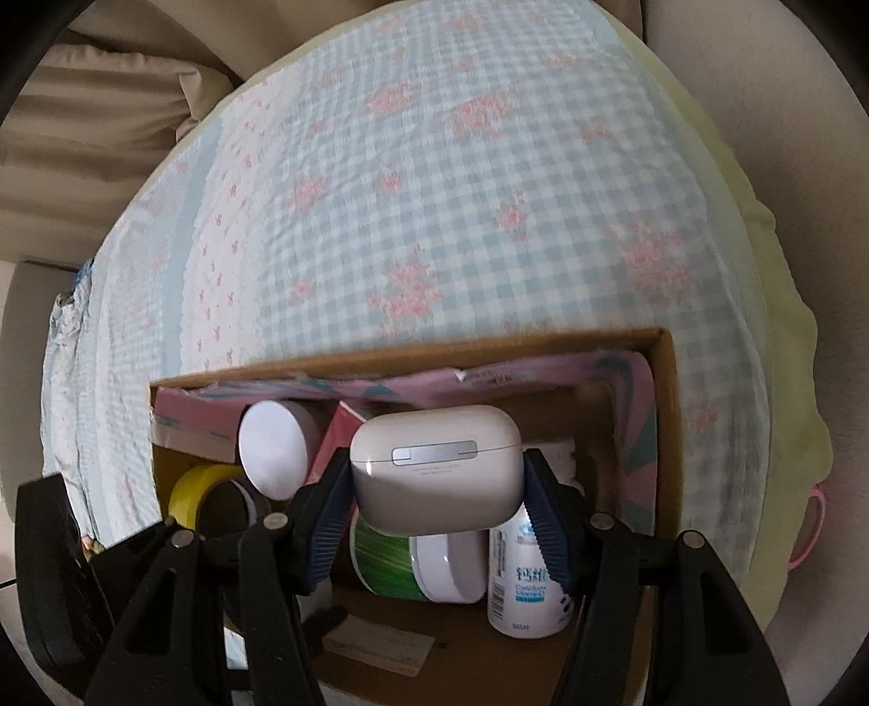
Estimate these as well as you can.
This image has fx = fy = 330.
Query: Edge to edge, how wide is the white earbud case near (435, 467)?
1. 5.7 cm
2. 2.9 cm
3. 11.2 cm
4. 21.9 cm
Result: 1
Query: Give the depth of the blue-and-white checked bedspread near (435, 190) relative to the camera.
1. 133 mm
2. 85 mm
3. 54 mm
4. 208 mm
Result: 4
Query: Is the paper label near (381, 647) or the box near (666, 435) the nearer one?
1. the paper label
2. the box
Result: 2
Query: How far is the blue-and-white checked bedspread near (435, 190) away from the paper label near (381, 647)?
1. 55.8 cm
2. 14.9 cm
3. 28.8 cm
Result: 3
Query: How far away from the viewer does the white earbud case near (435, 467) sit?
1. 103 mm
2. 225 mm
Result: 1
